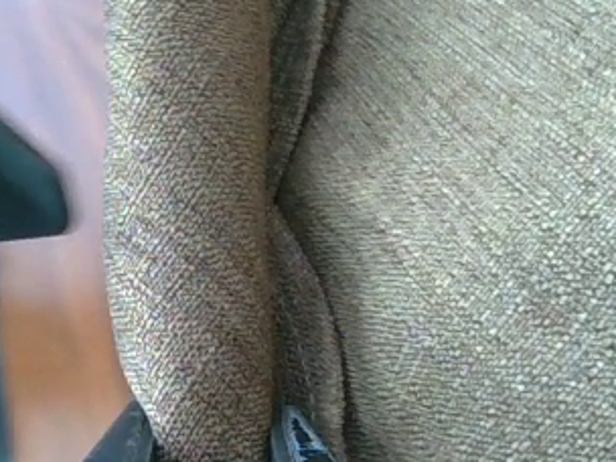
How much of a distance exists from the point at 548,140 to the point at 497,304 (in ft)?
0.081

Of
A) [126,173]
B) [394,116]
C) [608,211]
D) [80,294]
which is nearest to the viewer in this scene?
[608,211]

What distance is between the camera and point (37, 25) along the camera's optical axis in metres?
0.425

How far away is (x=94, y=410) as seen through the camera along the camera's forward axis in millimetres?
254

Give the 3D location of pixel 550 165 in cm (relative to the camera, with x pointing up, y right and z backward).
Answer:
(0.9, 3.4, -12.0)

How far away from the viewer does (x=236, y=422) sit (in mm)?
120

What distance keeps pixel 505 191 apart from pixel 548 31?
0.95 inches

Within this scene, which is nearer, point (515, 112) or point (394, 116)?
point (515, 112)

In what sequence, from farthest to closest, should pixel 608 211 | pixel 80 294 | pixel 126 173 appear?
pixel 80 294 > pixel 126 173 > pixel 608 211

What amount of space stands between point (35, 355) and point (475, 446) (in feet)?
0.809

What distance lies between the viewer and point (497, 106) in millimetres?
131

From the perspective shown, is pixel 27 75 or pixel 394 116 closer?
pixel 394 116

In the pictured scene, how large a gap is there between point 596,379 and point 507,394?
0.015 meters

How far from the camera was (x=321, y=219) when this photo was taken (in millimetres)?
163

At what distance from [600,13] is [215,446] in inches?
3.26

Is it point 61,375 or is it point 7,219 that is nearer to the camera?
point 7,219

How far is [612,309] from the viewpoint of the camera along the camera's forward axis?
0.106 metres

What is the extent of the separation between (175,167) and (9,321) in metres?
0.273

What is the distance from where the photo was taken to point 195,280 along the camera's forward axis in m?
0.123

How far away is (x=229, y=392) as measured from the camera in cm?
12.0

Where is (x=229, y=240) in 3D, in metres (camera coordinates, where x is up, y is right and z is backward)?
(-0.002, -0.013, -0.127)

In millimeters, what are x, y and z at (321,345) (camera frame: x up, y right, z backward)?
(-22, 2, -150)

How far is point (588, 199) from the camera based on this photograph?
113mm
